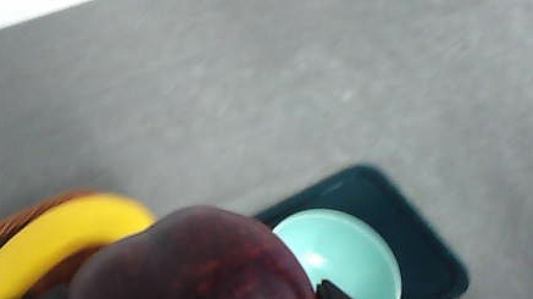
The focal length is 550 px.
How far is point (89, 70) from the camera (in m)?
0.652
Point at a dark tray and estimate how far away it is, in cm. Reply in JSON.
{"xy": [434, 276], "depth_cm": 54.3}
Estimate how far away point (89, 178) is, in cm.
57.3
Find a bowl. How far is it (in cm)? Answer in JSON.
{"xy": [337, 248], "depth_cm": 51.9}
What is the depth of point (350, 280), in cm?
51.6
